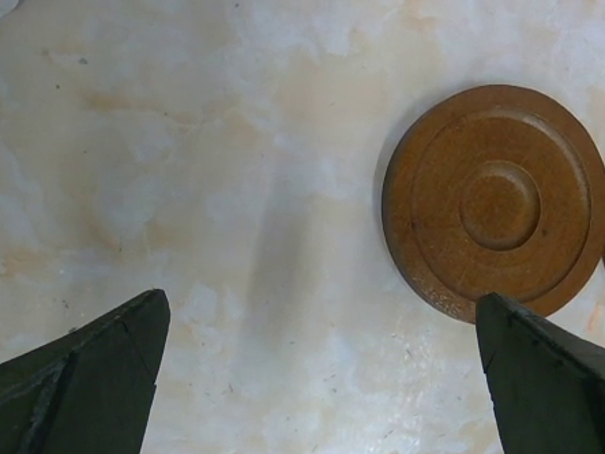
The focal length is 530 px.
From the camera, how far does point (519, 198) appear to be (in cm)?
24.1

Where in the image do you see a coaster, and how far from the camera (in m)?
(499,201), 0.239 m

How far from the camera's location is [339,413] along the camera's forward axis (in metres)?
0.233

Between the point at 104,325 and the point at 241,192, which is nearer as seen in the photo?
the point at 104,325

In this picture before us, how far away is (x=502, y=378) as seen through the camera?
0.127 metres

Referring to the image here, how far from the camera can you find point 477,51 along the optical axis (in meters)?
0.246

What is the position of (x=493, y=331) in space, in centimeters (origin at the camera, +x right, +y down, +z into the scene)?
(4.9, 2.7, 13.3)

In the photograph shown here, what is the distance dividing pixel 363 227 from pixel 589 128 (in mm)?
124

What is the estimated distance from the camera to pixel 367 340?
0.236 m

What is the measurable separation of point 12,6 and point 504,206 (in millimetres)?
221

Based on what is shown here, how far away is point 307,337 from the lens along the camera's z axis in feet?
0.759

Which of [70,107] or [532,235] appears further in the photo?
[532,235]

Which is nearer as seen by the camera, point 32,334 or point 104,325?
point 104,325

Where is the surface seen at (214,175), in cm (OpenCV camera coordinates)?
(-3.7, -2.2, 22.7)

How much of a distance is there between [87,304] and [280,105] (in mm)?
115

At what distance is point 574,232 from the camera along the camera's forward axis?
24.2 centimetres

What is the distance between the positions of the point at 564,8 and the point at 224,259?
0.662ft

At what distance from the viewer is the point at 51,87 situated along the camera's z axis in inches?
8.56
